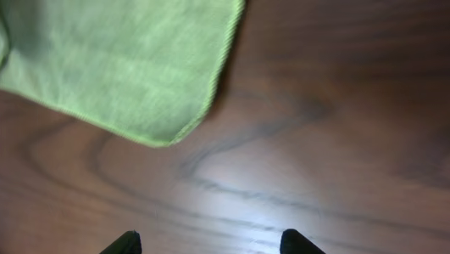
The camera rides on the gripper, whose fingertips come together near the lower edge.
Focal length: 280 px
What 3D move, in the hand's own frame, puts the fingertips on the cloth seen at [116, 60]? Roughly is fine.
71 millimetres to the left, then 47 millimetres up, then 149 millimetres forward

